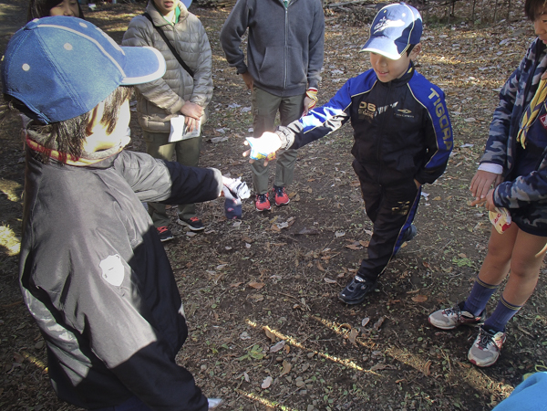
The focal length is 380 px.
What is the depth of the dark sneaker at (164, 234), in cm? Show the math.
Edge pixels: (162, 226), (167, 241)
Actual span parallel to the image plane ≈ 18.5 cm
Span in pixels = √((167 − 162)² + (241 − 226)²) = 16 px
Depth = focal length × actual span ÷ span in pixels = 380 × 18.5 ÷ 16 = 439.4 cm
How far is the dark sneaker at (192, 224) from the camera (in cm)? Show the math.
Edge pixels: (178, 223), (202, 220)
Actual span parallel to the image plane ≈ 29.0 cm
Span in pixels = √((202 − 178)² + (223 − 220)²) = 24 px
Depth = focal length × actual span ÷ span in pixels = 380 × 29.0 ÷ 24 = 459.2 cm
